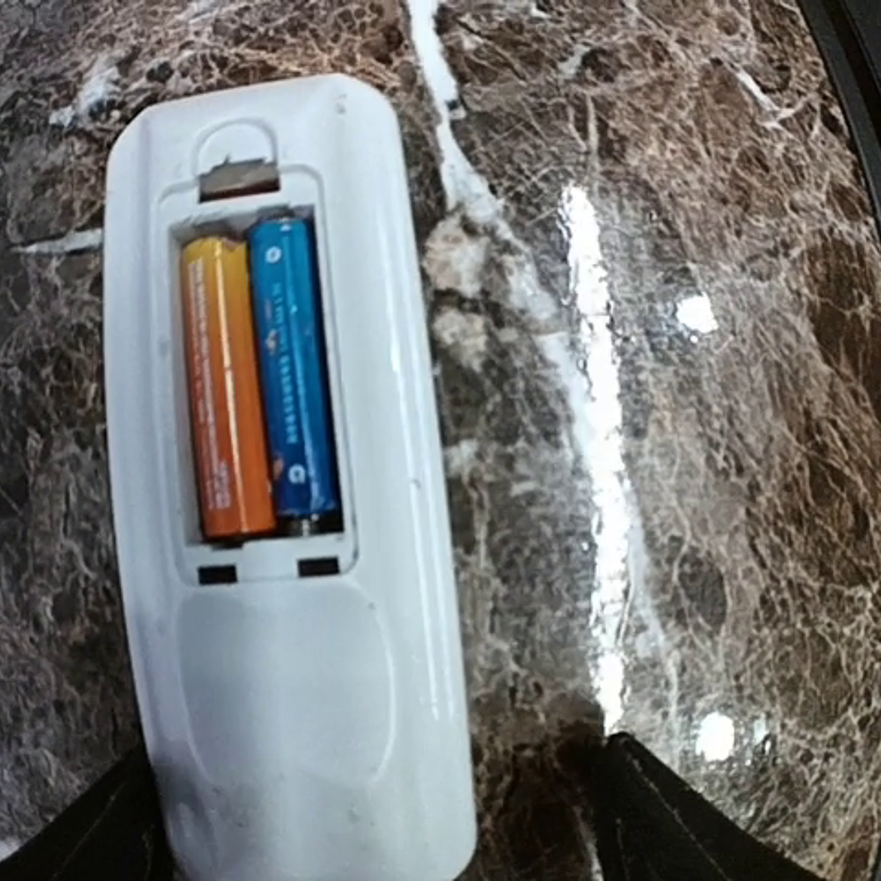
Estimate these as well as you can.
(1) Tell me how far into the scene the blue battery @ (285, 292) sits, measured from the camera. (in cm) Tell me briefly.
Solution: Along the camera's viewing axis, the blue battery @ (285, 292) is 8.4 centimetres out.
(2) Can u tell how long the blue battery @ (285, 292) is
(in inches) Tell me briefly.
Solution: End to end, the blue battery @ (285, 292) spans about 1.7 inches.
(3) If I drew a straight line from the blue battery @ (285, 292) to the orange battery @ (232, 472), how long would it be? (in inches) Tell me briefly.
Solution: Between the blue battery @ (285, 292) and the orange battery @ (232, 472), the distance is 1.0 inches.
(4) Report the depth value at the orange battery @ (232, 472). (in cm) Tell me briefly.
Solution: The camera sees the orange battery @ (232, 472) at a depth of 8.2 centimetres.
